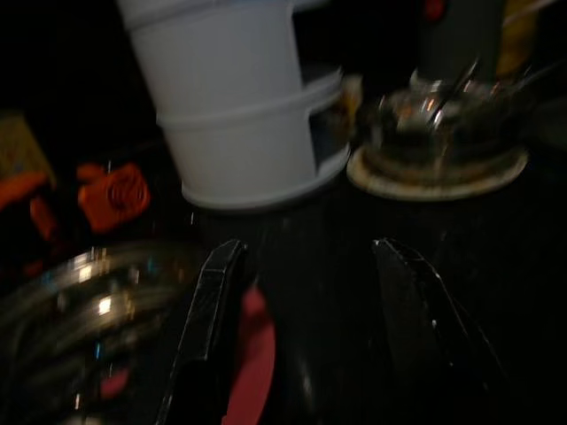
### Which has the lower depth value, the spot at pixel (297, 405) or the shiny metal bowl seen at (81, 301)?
spot at pixel (297, 405)

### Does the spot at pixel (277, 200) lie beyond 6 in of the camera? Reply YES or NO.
YES

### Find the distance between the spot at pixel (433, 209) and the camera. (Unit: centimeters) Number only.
34.8

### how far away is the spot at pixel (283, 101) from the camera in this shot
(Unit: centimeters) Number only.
36.4

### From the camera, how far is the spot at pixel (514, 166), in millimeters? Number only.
373

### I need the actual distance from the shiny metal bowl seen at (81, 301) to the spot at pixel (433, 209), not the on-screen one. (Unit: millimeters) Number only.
316

